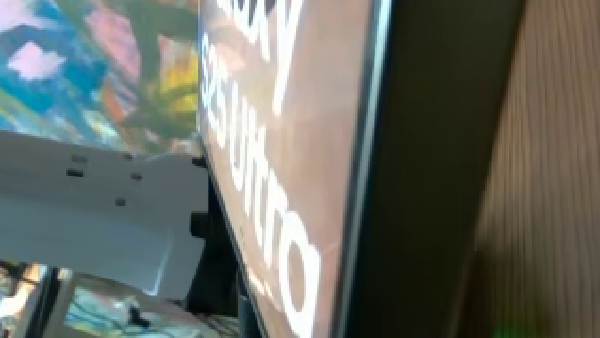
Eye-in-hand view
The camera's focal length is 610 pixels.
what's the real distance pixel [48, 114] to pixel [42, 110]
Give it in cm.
1.5

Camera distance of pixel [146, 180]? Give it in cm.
30.1

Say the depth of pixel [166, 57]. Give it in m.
1.154

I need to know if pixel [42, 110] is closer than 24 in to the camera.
Nope

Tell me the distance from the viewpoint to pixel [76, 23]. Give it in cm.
110.8

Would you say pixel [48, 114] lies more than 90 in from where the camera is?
Nope

